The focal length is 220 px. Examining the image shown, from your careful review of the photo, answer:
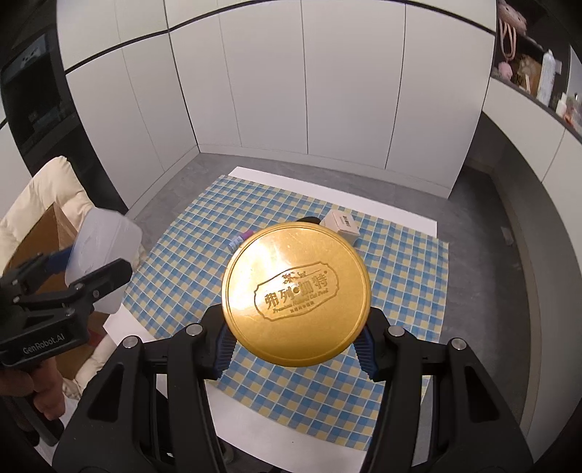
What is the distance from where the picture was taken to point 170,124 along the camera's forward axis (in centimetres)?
123.9

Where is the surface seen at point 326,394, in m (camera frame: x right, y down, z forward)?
(0.048, 0.231, 0.248)

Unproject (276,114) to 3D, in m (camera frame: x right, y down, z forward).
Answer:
(-0.092, -0.662, 1.171)

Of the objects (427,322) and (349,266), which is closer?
(349,266)

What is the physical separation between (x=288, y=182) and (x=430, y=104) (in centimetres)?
85.4

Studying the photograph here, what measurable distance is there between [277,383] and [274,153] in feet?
4.389

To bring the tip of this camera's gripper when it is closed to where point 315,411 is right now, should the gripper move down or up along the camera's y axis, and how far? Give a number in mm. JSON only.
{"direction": "down", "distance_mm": 214}

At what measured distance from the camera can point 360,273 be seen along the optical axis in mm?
81

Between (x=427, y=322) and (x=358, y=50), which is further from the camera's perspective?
(x=358, y=50)

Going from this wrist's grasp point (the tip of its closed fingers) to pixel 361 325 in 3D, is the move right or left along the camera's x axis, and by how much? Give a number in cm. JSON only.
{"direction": "right", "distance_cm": 2.4}

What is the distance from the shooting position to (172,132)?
4.239 ft

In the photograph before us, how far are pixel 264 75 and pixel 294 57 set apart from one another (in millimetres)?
207

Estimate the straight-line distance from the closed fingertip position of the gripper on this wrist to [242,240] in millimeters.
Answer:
312

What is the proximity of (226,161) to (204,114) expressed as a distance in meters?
0.391

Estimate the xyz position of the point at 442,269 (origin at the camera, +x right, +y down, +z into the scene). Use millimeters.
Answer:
(292, 77, 361)

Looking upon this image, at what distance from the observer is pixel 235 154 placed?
1.517 meters

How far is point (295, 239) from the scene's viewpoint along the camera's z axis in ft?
0.286

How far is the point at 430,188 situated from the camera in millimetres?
1130

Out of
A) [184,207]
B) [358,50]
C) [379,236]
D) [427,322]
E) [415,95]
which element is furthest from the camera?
[184,207]

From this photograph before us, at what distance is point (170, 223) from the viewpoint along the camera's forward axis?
113.5 centimetres

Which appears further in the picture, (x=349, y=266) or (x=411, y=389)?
(x=349, y=266)

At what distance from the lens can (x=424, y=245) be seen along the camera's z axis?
0.398 m

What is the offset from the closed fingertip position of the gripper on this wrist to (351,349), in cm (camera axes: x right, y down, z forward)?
(8.7, 14.1, 16.1)

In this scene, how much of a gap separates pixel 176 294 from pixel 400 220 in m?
0.475

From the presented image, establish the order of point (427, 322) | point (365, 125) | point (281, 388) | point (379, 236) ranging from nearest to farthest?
point (281, 388), point (427, 322), point (379, 236), point (365, 125)

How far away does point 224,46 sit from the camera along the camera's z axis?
0.893 metres

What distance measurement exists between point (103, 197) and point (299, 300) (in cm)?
138.4
